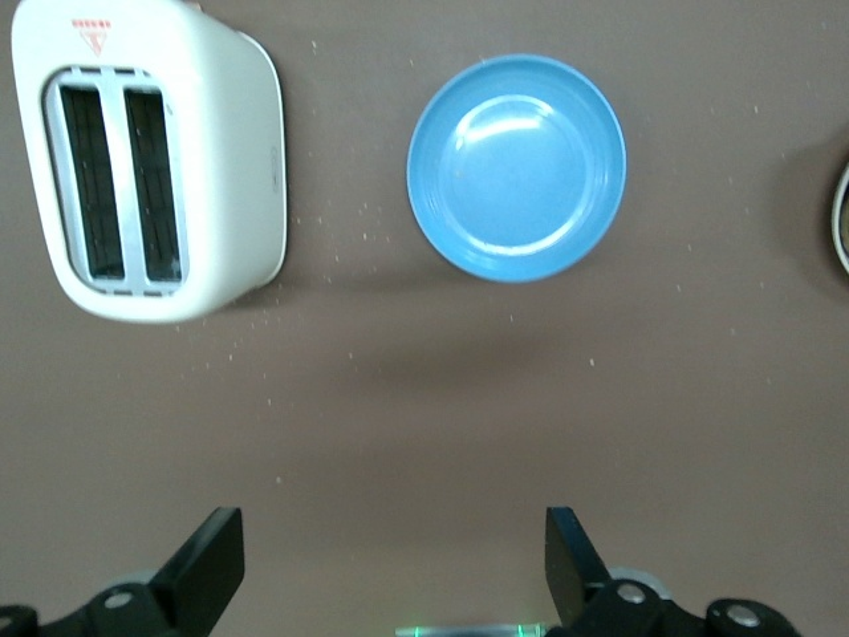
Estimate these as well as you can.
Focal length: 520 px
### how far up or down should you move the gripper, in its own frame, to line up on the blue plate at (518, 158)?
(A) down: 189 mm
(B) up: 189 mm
(B) up: 189 mm

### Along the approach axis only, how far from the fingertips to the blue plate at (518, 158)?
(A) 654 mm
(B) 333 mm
(B) 333 mm

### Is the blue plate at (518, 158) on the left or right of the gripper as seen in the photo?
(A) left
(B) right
(B) right

